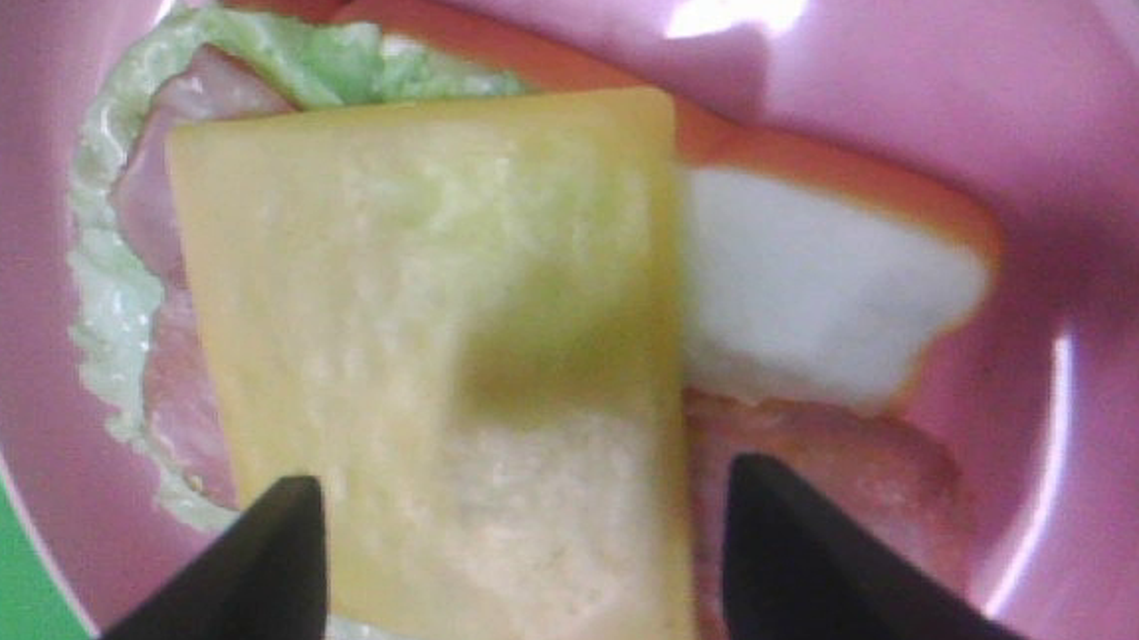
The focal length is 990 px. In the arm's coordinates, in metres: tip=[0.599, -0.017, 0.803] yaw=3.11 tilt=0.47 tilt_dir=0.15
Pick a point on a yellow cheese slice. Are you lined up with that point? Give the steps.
Yellow cheese slice: pixel (436, 286)
Going straight down, the gripper lands at: (574, 452)
Error right in the picture: about -0.022 m
Error up in the picture: about 0.020 m
Picture right, in the arm's axes = (cos(yaw), sin(yaw)) = (cos(3.11), sin(3.11)) = (-1.000, 0.032)
Picture up, in the arm's axes = (-sin(yaw), cos(yaw)) = (-0.032, -1.000)
Move = error right * picture right + error up * picture up = -0.022 * (-1.000, 0.032) + 0.020 * (-0.032, -1.000) = (0.021, -0.021) m
New position = tip + move = (0.599, -0.017) + (0.021, -0.021) = (0.620, -0.038) m
Distance to move = sqrt(0.021^2 + (-0.021)^2) = 0.030 m
Lined up (within 0.02 m)? 0.030 >= 0.02, so no
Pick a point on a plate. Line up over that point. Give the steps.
Plate: pixel (902, 0)
Going straight down, the gripper lands at: (574, 452)
Error right in the picture: about 0.029 m
Error up in the picture: about 0.058 m
Picture right, in the arm's axes = (cos(yaw), sin(yaw)) = (cos(3.11), sin(3.11)) = (-1.000, 0.032)
Picture up, in the arm's axes = (-sin(yaw), cos(yaw)) = (-0.032, -1.000)
Move = error right * picture right + error up * picture up = 0.029 * (-1.000, 0.032) + 0.058 * (-0.032, -1.000) = (-0.031, -0.057) m
New position = tip + move = (0.599, -0.017) + (-0.031, -0.057) = (0.568, -0.074) m
Distance to move = sqrt((-0.031)^2 + (-0.057)^2) = 0.065 m
Lined up before moving (within 0.02 m)? 0.065 >= 0.02, so no
